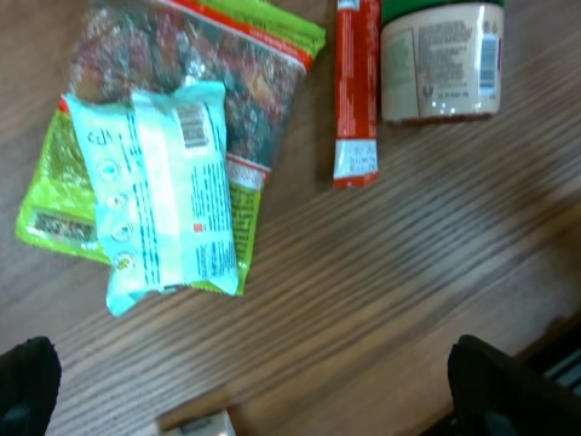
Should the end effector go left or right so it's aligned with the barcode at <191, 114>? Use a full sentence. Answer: Compared with the jaws, the barcode at <191, 114> is off to the left.
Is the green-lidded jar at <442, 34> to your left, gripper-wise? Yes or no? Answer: No
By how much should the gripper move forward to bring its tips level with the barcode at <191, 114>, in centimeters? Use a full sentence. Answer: The axial distance from the jaws to the barcode at <191, 114> is 14.0 cm.
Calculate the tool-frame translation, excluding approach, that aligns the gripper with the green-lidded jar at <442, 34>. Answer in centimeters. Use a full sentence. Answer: Aligning the claw with the green-lidded jar at <442, 34> in the end effector's frame takes 10.1 cm to the right and 6.9 cm up.
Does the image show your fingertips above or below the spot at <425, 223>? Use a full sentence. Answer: In the image, the fingertips are below the spot at <425, 223>.
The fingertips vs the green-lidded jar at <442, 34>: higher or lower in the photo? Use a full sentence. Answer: In the photo, the fingertips appear lower than the green-lidded jar at <442, 34>.
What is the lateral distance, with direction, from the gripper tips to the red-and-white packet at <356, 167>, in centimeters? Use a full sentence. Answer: Compared with the fingertips, the red-and-white packet at <356, 167> sits off to the side by 6.7 cm to the right.
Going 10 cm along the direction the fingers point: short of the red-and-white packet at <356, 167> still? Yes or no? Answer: Yes
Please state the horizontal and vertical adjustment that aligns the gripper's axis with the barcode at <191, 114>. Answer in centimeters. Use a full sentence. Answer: The in-plane displacement from the gripper axis to the barcode at <191, 114> amounts to 3.4 cm to the left and 3.1 cm up.
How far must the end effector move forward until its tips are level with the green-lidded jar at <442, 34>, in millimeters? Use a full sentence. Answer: The fingertips would come level with the green-lidded jar at <442, 34> after a forward move of 162 mm.
